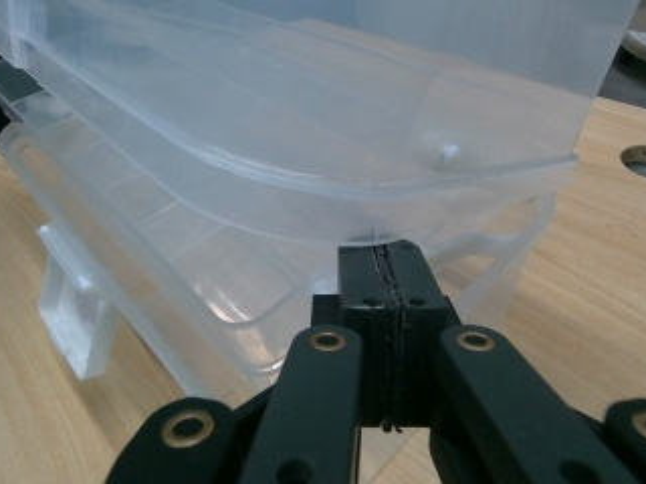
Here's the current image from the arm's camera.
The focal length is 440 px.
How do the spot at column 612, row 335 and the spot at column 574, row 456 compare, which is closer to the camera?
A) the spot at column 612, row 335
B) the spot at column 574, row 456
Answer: B
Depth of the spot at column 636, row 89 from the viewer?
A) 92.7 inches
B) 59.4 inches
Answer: B
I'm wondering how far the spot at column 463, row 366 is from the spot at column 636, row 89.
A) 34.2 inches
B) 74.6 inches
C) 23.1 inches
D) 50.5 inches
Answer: B
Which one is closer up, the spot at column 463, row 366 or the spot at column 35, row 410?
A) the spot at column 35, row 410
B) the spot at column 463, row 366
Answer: B
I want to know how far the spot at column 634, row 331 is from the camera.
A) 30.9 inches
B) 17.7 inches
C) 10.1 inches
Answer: C
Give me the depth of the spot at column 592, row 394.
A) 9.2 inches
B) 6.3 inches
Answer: A
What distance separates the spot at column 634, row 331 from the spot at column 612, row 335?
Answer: 0.5 inches
